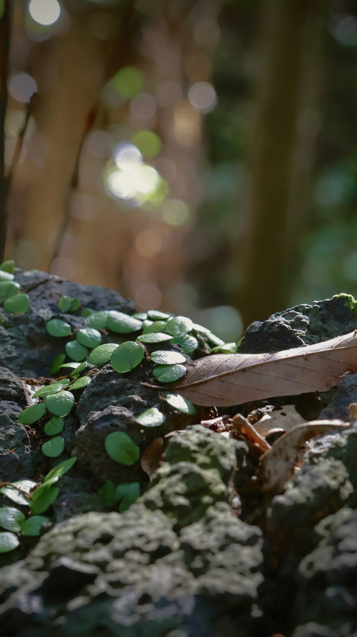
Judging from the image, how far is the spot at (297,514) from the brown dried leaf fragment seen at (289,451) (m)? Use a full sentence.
Going straight from the spot at (297,514) to the brown dried leaf fragment seen at (289,451) covers 0.045 metres.
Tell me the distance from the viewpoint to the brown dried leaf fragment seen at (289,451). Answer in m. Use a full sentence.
Relative to the camera, the brown dried leaf fragment seen at (289,451) sits at a depth of 0.302 metres.
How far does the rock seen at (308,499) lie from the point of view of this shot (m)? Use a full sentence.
From the look of it, the rock seen at (308,499) is 0.261 metres from the camera.
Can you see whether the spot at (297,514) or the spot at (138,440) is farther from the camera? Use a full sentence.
In this photo, of the spot at (297,514) and the spot at (138,440), the more distant one is the spot at (138,440).
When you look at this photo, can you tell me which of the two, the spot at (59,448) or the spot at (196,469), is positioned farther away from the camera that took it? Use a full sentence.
From the camera's viewpoint, the farther of the spot at (59,448) and the spot at (196,469) is the spot at (59,448).
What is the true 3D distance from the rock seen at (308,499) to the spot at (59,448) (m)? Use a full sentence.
Measured in 3D, the distance from the rock seen at (308,499) to the spot at (59,448) is 0.126 metres.
